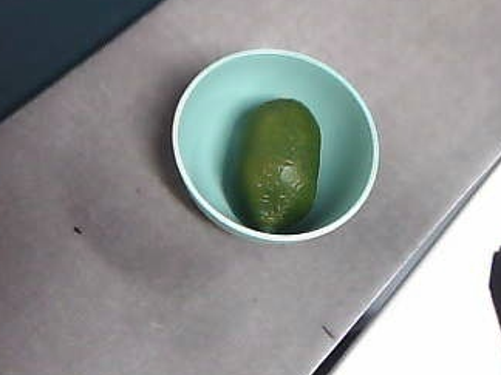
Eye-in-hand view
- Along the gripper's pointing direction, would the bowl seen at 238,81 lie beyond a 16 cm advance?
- yes
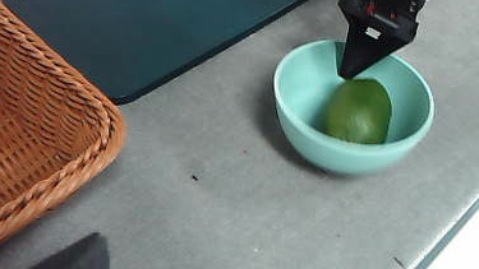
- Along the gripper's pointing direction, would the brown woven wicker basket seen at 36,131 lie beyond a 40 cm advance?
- no
